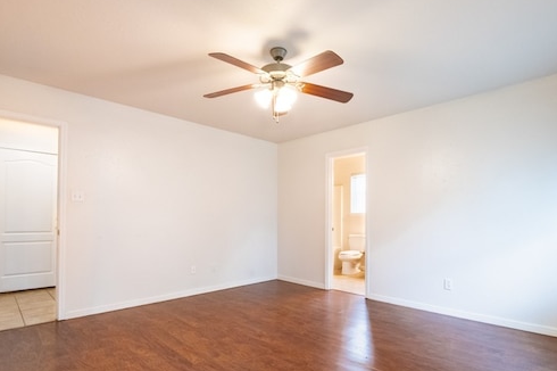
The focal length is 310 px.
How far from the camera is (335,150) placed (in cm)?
491

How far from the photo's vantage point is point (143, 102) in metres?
3.94

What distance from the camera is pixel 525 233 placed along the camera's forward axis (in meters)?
3.08

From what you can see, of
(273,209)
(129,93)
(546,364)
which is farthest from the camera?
(273,209)

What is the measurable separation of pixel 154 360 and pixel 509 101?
167 inches

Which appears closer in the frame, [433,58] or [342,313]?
[433,58]

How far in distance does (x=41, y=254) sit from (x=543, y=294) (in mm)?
6733

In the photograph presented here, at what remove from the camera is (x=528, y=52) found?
2.60 m

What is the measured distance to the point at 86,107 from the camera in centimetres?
376

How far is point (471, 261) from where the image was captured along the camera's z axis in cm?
341

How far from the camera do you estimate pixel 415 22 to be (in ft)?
7.29

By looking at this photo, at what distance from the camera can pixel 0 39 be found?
2572mm

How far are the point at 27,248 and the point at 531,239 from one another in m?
6.76

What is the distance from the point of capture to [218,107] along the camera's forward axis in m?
4.02

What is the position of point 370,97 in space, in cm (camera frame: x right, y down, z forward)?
(106, -101, 360)

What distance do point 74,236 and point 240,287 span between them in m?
2.47

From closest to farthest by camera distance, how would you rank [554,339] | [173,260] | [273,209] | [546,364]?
[546,364]
[554,339]
[173,260]
[273,209]

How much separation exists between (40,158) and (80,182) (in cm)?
215

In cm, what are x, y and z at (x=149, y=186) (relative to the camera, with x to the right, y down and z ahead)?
(-173, 2, 422)

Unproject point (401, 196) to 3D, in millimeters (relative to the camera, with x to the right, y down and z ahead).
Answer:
(1647, 153, 4067)

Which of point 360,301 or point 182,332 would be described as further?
point 360,301

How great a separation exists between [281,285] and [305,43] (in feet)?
12.7

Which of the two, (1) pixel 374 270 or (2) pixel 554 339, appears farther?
(1) pixel 374 270
